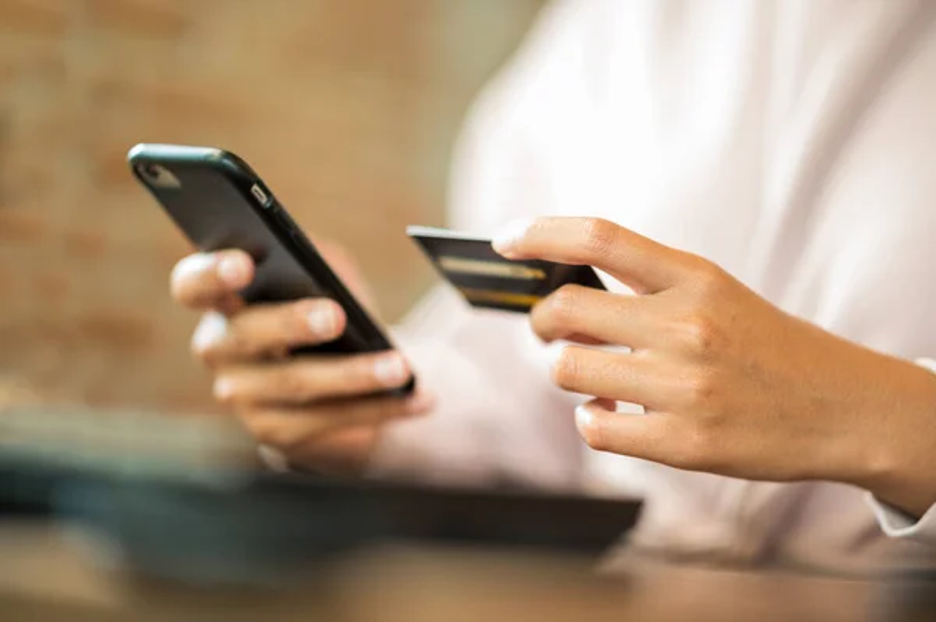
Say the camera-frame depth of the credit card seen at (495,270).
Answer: Roughly 53.4 cm.
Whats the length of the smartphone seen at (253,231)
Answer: Roughly 13.5 cm.
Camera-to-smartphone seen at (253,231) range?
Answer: Roughly 55.1 cm.
